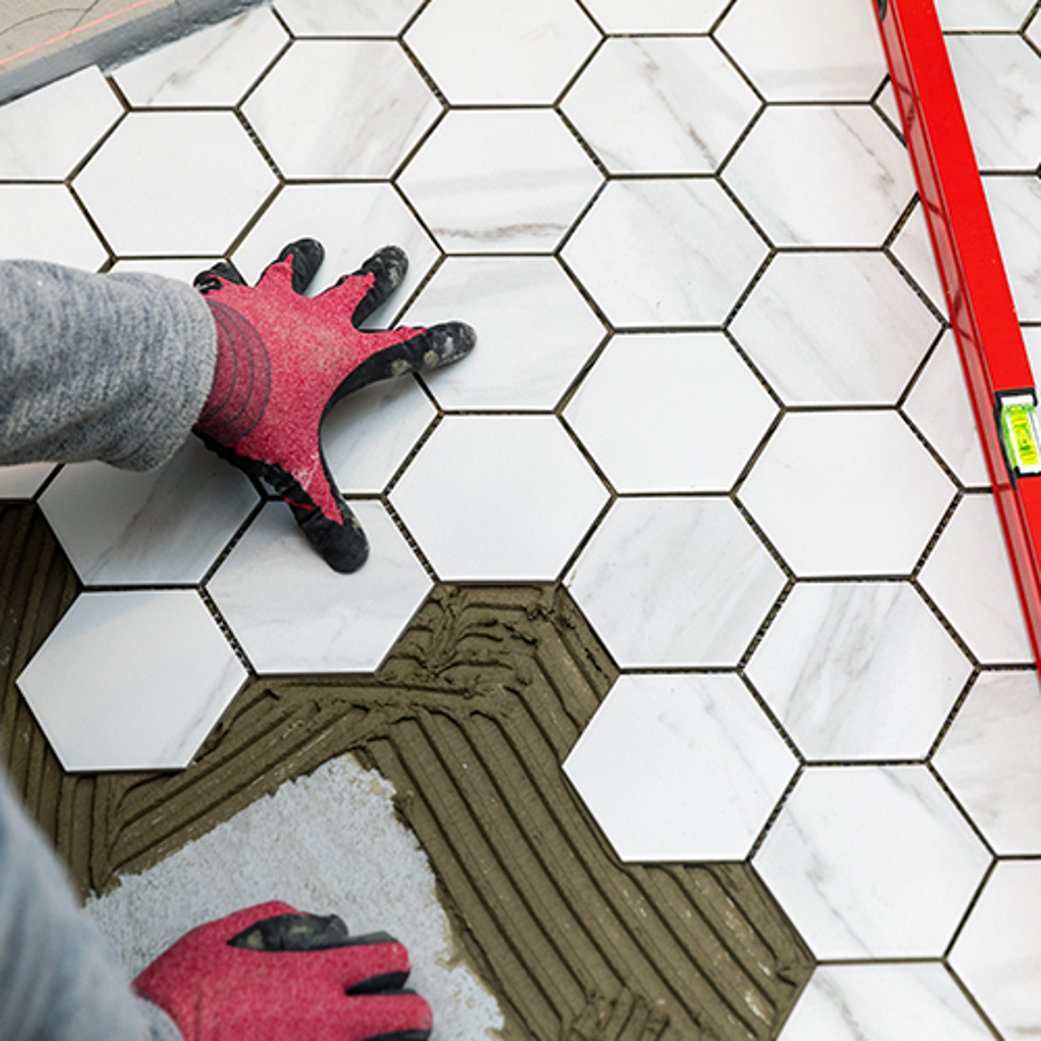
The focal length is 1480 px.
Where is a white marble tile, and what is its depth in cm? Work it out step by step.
Pixel: (871, 862)
Edges: (769, 833), (975, 892)
Apparent size = √((975 − 769)² + (892 − 833)²) = 214 px
True size ≈ 14.0 cm
Depth = focal length × true size ÷ apparent size = 1480 × 14.0 ÷ 214 = 96.8 cm
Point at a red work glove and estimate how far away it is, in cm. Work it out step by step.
Pixel: (305, 377)
Edges: (321, 248), (325, 561)
Apparent size = √((325 − 321)² + (561 − 248)²) = 313 px
True size ≈ 21.1 cm
Depth = focal length × true size ÷ apparent size = 1480 × 21.1 ÷ 313 = 99.8 cm
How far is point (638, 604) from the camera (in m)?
1.017
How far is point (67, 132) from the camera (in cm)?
112.0
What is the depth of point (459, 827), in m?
0.965
